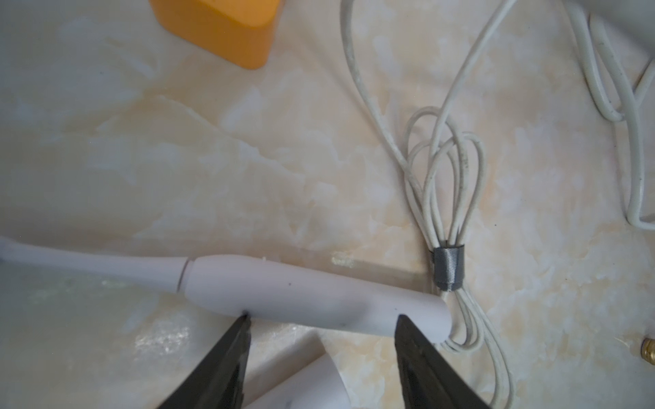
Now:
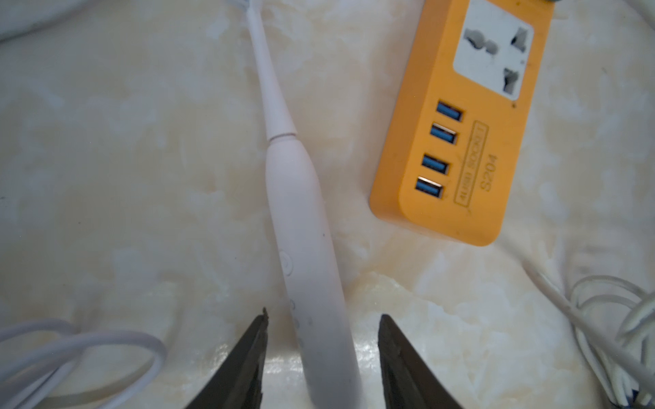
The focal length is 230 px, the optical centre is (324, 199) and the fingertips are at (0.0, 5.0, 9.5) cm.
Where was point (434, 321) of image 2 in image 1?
[247, 164]
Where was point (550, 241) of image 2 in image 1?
[383, 97]
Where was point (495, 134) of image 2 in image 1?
out of view
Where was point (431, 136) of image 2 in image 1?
out of view
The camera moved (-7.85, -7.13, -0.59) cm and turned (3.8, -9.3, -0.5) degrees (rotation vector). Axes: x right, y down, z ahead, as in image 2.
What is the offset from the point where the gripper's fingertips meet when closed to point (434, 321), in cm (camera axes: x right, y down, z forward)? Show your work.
In image 1: (247, 164)
Lens distortion: small
Without the rotation = (247, 164) rotated by (-3.8, 9.3, 0.5) degrees = (287, 180)
Shift in x = 287 − 434 = -147 px
Pixels from centre = 287 − 324 = -37 px
Depth = (focal length × move right − pixels from centre × move ahead) / shift = (230 × (-7.85) − (-37) × (-0.59)) / (-147) = (-1805.5 − 21.83) / (-147) = -1827.33 / (-147) = 12.4 cm
Right of the camera ≈ 6.0 cm
Down from the camera ≈ 6.2 cm
From the fingertips = (right, down, depth) − fingertips = (6.0, 6.2, 12.4) − (0.0, 5.0, 9.5) = (6.0, 1.2, 2.9) cm
Between the fingers? no
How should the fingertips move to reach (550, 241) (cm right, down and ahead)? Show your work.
In image 1: (383, 97)
Lens distortion: small
Without the rotation = (383, 97) rotated by (-3.8, 9.3, 0.5) degrees = (424, 110)
Shift in y = 110 − 241 = -131 px
Pixels from centre = 110 − 199 = -89 px
Depth = (focal length × move down − pixels from centre × move ahead) / shift = (230 × (-7.13) − (-89) × (-0.59)) / (-131) = (-1639.9 − 52.51) / (-131) = -1692.41 / (-131) = 12.9 cm
Right of the camera ≈ 12.7 cm
Down from the camera ≈ 2.2 cm
From the fingertips = (right, down, depth) − fingertips = (12.7, 2.2, 12.9) − (0.0, 5.0, 9.5) = (12.7, -2.8, 3.4) cm
Between the fingers? no
